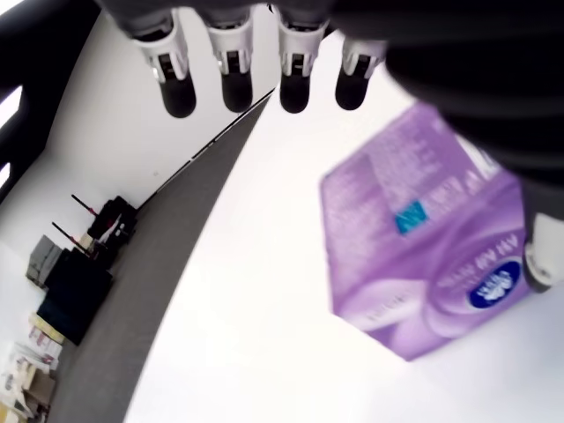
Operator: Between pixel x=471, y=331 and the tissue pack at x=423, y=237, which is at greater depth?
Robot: pixel x=471, y=331
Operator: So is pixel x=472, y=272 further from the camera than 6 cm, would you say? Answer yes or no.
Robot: Yes.
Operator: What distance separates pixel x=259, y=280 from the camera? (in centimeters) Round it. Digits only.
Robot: 36
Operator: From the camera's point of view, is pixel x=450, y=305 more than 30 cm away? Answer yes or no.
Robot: No.
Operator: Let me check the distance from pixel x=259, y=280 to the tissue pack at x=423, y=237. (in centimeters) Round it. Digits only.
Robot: 25
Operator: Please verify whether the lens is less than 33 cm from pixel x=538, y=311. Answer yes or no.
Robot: Yes.
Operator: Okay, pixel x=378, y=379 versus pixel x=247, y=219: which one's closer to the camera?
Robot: pixel x=378, y=379
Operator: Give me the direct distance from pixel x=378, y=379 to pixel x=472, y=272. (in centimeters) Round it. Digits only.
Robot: 9
